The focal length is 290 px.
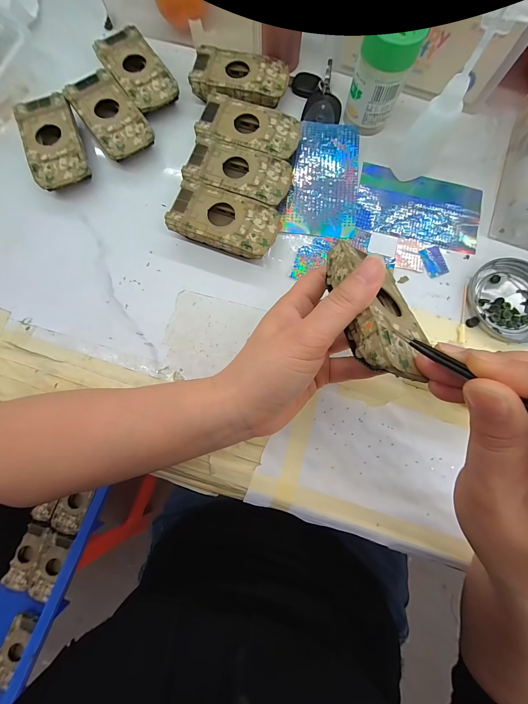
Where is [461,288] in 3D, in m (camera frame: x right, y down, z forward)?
(0.185, -0.060, 0.269)

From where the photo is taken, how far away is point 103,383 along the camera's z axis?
0.817ft

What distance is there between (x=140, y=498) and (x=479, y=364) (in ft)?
2.950

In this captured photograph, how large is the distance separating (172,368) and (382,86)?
0.318m

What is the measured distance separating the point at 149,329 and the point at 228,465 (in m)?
0.139

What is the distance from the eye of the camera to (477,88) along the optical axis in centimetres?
29.5

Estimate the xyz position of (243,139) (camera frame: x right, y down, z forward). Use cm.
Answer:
(-2.0, -20.4, 27.5)

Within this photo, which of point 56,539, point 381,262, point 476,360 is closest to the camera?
point 476,360

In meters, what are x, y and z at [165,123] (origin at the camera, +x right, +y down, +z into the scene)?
(-0.105, -0.243, 0.305)

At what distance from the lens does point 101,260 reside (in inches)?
10.83

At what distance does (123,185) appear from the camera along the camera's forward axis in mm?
294

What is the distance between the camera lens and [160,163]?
0.301m

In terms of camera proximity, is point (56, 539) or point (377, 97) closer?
point (377, 97)

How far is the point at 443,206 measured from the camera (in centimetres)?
28.7

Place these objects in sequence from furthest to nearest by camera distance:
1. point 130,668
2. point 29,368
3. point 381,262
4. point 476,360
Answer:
1. point 29,368
2. point 130,668
3. point 381,262
4. point 476,360

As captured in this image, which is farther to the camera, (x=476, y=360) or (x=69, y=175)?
(x=69, y=175)

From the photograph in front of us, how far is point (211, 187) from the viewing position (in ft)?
0.867

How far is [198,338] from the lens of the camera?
26.0 cm

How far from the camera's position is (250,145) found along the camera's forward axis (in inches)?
10.79

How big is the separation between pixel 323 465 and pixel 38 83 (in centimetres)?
51.0

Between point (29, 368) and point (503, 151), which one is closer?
point (29, 368)

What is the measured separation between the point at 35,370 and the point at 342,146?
36.1 centimetres

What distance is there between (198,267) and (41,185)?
0.539 feet
